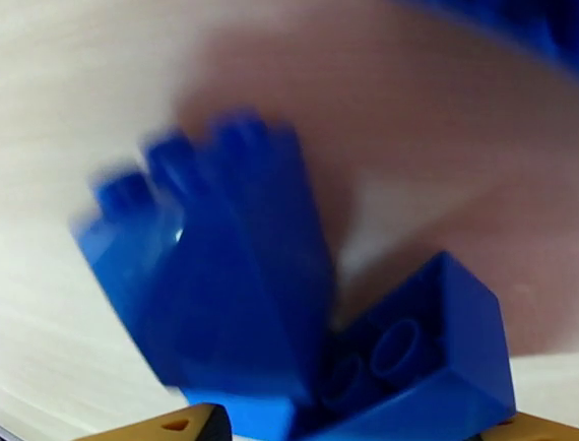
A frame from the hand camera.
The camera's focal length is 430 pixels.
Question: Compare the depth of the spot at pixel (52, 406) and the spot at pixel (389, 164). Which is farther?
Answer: spot at pixel (52, 406)

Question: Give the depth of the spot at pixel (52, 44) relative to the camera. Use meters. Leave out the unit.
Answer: 0.080

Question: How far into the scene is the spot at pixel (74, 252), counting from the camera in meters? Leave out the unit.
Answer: 0.112

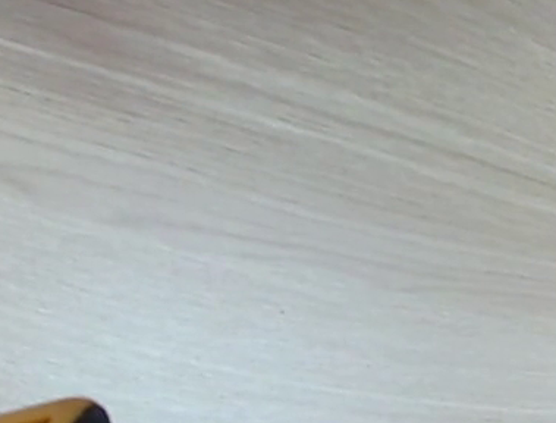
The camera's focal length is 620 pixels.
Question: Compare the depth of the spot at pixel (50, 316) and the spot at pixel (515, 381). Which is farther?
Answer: spot at pixel (515, 381)

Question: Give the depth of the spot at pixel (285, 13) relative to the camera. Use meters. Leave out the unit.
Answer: 0.187

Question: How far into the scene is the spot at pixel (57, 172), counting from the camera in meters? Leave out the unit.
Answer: 0.184

